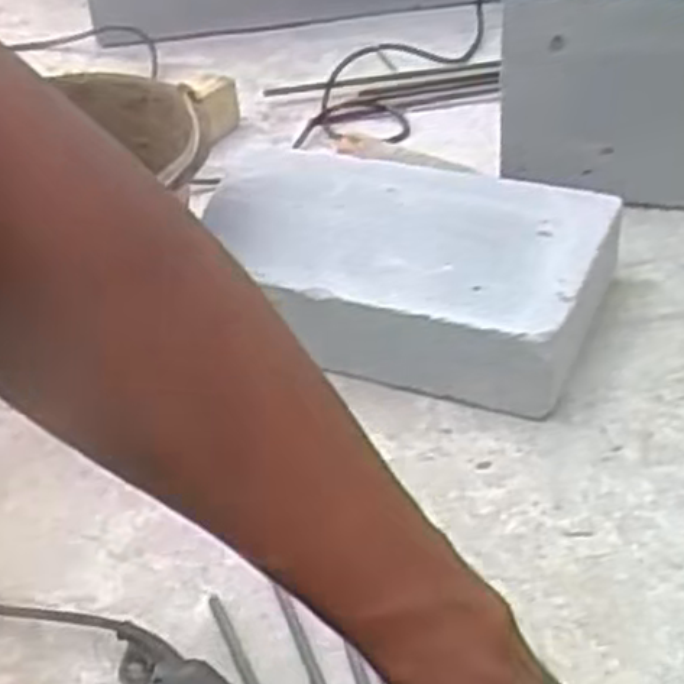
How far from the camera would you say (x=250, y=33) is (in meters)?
1.32

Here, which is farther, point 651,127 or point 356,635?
point 651,127

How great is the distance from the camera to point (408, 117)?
1.14 meters

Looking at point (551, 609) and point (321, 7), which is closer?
point (551, 609)

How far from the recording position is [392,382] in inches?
31.43

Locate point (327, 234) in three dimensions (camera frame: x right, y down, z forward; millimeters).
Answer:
(-12, -85, 859)

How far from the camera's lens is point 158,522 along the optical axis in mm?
722

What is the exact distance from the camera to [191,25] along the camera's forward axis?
4.318ft

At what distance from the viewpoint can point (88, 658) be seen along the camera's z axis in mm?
639

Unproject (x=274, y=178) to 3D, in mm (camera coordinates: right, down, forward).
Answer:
(-58, -140, 929)

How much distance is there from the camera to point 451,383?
2.570ft

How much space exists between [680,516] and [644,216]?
0.35 meters

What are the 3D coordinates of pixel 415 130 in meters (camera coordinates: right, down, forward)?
(0.077, -0.219, 1.128)

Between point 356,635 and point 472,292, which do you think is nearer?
point 356,635

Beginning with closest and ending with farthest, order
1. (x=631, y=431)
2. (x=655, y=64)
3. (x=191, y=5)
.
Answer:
(x=631, y=431)
(x=655, y=64)
(x=191, y=5)

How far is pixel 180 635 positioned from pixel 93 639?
5.3 cm

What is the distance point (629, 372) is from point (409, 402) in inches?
6.58

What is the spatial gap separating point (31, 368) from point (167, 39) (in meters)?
1.08

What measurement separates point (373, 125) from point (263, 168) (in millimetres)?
232

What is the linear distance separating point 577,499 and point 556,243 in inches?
8.00

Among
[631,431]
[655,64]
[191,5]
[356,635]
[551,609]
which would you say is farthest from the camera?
[191,5]

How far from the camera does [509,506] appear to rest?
2.342 feet

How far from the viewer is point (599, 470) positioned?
2.373 feet
